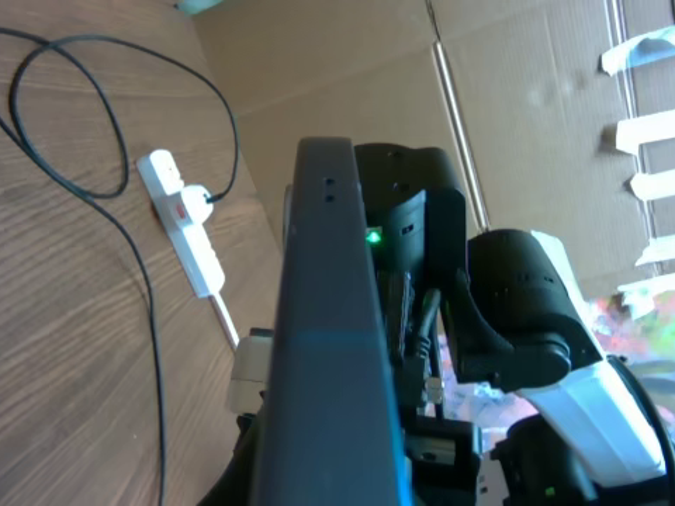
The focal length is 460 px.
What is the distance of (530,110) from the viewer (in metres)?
0.89

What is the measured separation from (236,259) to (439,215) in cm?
63.3

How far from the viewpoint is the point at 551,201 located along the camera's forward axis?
941 mm

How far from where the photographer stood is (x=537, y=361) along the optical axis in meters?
0.23

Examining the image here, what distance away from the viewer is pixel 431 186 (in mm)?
200

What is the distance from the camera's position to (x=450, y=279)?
22.3 centimetres

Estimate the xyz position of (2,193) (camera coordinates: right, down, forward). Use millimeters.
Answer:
(-287, -51, 376)

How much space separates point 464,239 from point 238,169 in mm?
780

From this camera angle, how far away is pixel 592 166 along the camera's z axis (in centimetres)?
91.0

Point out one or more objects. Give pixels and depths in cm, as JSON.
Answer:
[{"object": "socket", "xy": [190, 232], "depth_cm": 61.7}]

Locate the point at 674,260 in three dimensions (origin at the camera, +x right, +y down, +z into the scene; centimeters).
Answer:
(69.1, 1.6, 95.5)

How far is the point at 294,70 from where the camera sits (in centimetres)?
91.3

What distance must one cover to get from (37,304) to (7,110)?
0.18 metres

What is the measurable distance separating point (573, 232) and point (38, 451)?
96.5cm

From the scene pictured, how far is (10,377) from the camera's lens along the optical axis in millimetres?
340

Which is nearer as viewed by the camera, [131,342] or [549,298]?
[549,298]

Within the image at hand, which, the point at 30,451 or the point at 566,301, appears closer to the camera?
the point at 566,301

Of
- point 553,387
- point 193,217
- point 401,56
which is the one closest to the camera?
point 553,387
